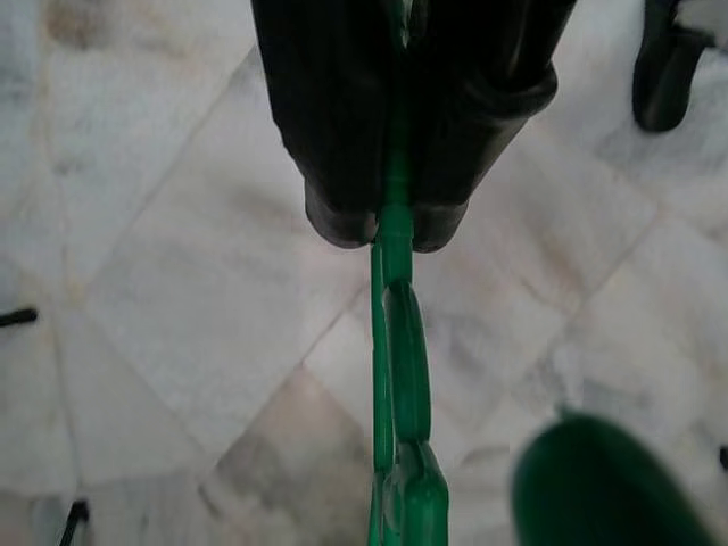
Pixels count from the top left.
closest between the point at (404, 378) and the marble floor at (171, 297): the point at (404, 378)
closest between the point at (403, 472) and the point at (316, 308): the point at (403, 472)
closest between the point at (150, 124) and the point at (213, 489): the point at (150, 124)
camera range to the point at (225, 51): 60.3 centimetres
